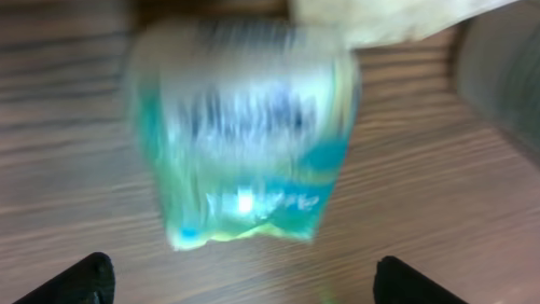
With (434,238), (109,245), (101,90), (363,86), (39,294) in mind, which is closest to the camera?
(39,294)

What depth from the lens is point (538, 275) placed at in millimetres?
343

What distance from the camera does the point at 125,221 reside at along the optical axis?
0.138 m

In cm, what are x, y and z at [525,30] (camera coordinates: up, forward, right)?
(3.4, 10.0, 7.0)

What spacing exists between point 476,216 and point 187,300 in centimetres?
18.1

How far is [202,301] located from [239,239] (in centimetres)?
6.1

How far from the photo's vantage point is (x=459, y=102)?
0.145 metres

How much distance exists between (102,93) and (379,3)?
0.085 m

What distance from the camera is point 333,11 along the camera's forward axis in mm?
100

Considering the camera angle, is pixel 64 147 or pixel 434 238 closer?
pixel 64 147

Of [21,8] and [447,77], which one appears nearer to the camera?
[21,8]

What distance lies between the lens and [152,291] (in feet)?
0.594

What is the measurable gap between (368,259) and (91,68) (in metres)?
0.192

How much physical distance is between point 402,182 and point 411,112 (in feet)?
0.148

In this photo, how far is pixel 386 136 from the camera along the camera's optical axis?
0.146 metres

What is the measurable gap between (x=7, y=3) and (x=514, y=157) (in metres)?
0.220

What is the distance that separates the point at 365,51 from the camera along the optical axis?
0.115 metres

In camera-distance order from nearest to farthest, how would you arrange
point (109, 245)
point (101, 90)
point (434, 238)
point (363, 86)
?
1. point (101, 90)
2. point (363, 86)
3. point (109, 245)
4. point (434, 238)

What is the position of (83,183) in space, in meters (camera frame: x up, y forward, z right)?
(-0.011, 0.119, -0.066)

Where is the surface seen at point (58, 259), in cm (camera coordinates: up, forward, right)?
(-4.6, 14.3, -9.0)

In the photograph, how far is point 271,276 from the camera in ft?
0.667

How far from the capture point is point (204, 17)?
3.62 inches

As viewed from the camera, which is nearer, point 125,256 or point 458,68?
point 458,68
